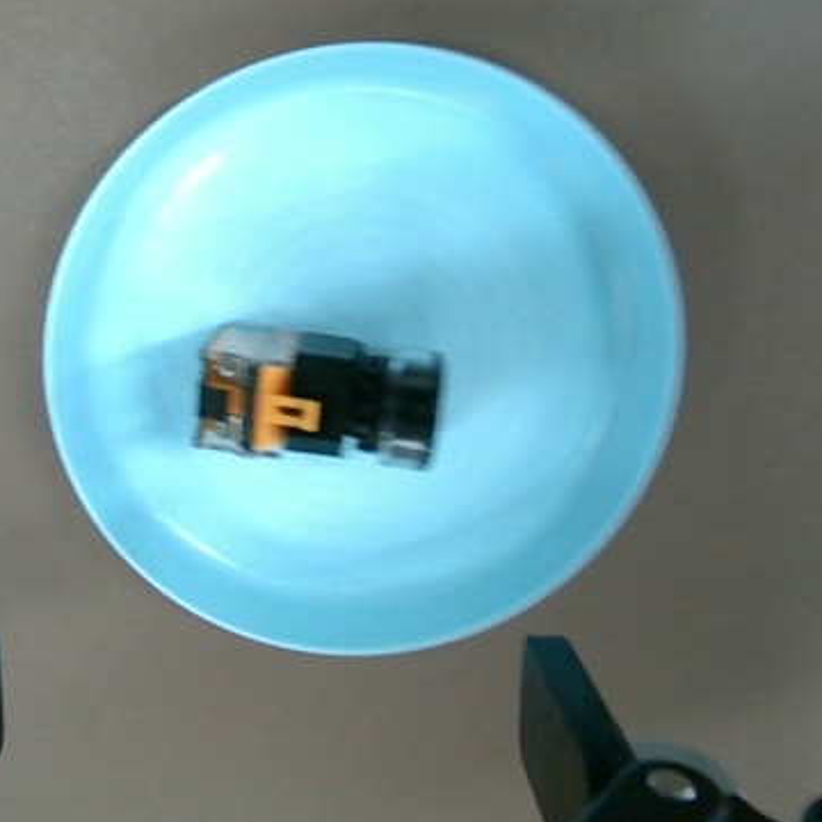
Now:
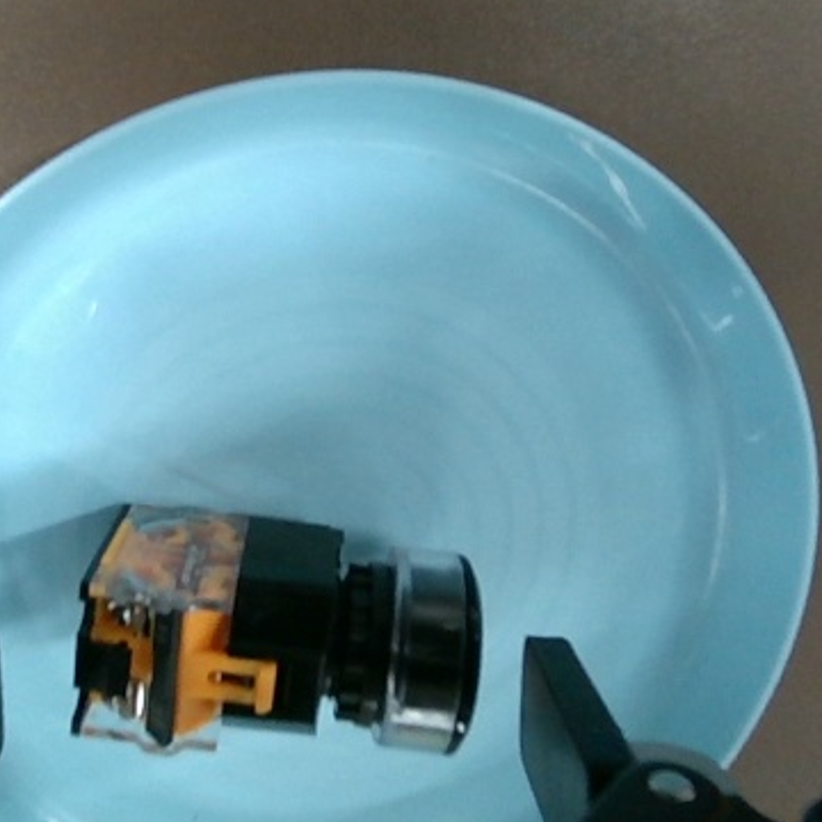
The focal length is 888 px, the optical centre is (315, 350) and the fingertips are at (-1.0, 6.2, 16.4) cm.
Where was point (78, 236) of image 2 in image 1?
[198, 149]
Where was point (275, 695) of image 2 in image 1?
[317, 421]
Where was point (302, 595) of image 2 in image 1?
[337, 362]
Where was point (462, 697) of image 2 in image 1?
[429, 430]
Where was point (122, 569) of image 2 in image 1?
[224, 348]
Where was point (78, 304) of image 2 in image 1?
[198, 193]
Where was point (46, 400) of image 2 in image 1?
[178, 253]
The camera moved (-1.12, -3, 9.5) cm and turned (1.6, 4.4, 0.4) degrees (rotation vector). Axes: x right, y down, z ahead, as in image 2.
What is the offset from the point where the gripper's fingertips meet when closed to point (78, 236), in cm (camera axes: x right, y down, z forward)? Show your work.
Match in image 1: (198, 149)
Lens distortion: small
With the camera's turn undone = (198, 149) rotated by (-1.6, -4.4, -0.4) degrees = (127, 174)
Disparity in y = 174 - 236 = -62 px
Pixels from centre = 174 - 350 = -176 px
Depth = (focal length · move down - pixels from centre · move ahead) / disparity = (888 · (-3) - (-176) · 9.5) / (-62) = (-2664 - (-1672)) / (-62) = -992 / (-62) = 16.0 cm
Right of the camera = (x - centre x) · depth / focal length = (78 - 315) · 16.0 / 888 = -4.3 cm
Down from the camera = (y - centre y) · depth / focal length = (236 - 350) · 16.0 / 888 = -2.1 cm
Offset = (right, down, depth) - fingertips = (-4.3, -2.1, 16.0) - (-1.0, 6.2, 16.4) = (-3.3, -8.3, -0.4) cm
Between the fingers? no
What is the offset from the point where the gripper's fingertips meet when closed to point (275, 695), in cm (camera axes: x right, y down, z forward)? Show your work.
Match in image 1: (317, 421)
Lens distortion: small
With the camera's turn undone = (317, 421) rotated by (-1.6, -4.4, -0.4) degrees = (249, 446)
Disparity in y = 446 - 695 = -249 px
Pixels from centre = 446 - 350 = 96 px
Depth = (focal length · move down - pixels from centre · move ahead) / disparity = (888 · (-3) - 96 · 9.5) / (-249) = (-2664 - 912) / (-249) = -3576 / (-249) = 14.4 cm
Right of the camera = (x - centre x) · depth / focal length = (275 - 315) · 14.4 / 888 = -0.6 cm
Down from the camera = (y - centre y) · depth / focal length = (695 - 350) · 14.4 / 888 = 5.6 cm
Offset = (right, down, depth) - fingertips = (-0.6, 5.6, 14.4) - (-1.0, 6.2, 16.4) = (0.4, -0.6, -2.0) cm
Between the fingers? yes
